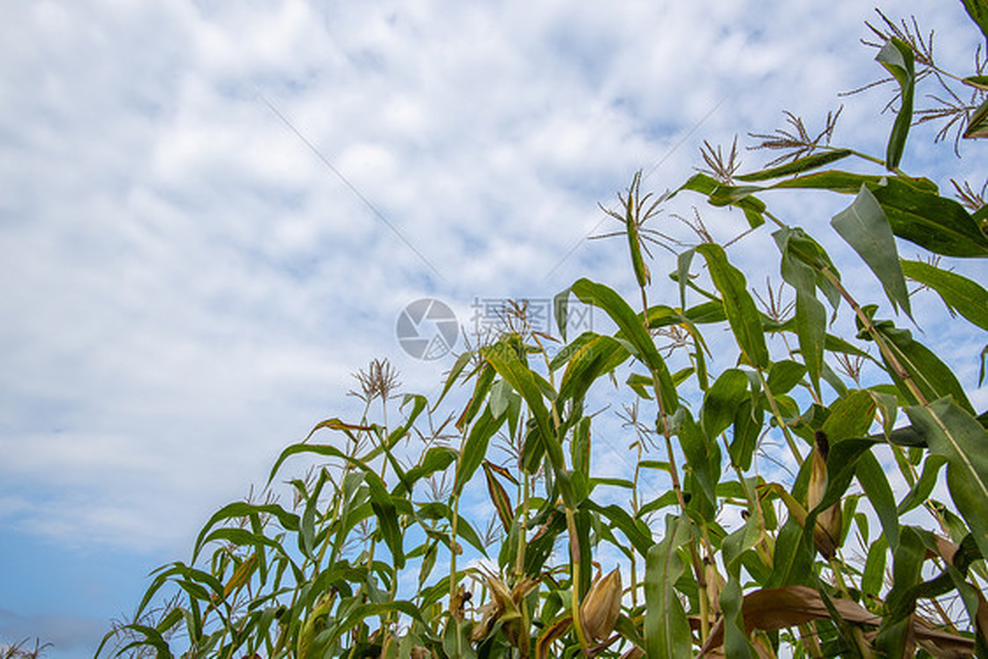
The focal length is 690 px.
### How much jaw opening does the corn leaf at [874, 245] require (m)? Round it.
It's about 0.08 metres across.

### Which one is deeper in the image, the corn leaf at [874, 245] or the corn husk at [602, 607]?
It's the corn husk.

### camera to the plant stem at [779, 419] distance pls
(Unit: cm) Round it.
Roughly 162 centimetres from the viewpoint.

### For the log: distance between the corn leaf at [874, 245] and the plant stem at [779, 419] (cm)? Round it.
Best guess: 47 centimetres.

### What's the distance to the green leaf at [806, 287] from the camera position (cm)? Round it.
About 157 centimetres.

